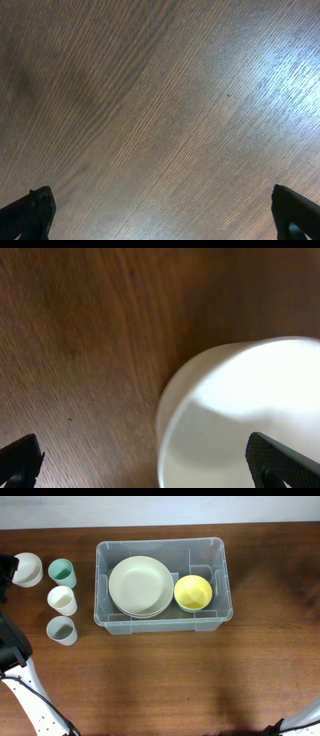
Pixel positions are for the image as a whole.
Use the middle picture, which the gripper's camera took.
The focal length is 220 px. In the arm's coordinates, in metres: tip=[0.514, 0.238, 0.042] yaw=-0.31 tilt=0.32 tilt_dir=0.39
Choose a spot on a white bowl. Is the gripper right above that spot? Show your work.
White bowl: pixel (265, 414)
Going straight down, the gripper lands at: (127, 402)
Error right in the image ~ 0.101 m
Error up in the image ~ -0.015 m
Image right, in the arm's axes = (cos(yaw), sin(yaw)) = (cos(-0.31), sin(-0.31)) = (0.952, -0.305)
Image up, in the arm's axes = (-sin(yaw), cos(yaw)) = (0.305, 0.952)
Move = error right * image right + error up * image up = 0.101 * (0.952, -0.305) + (-0.015) * (0.305, 0.952) = (0.092, -0.045) m
Goal = tip + move = (0.514, 0.238) + (0.092, -0.045) = (0.606, 0.193) m
Distance to move = sqrt(0.092**2 + (-0.045)**2) = 0.102 m
Lined up (within 0.02 m)? 0.102 >= 0.02, so no
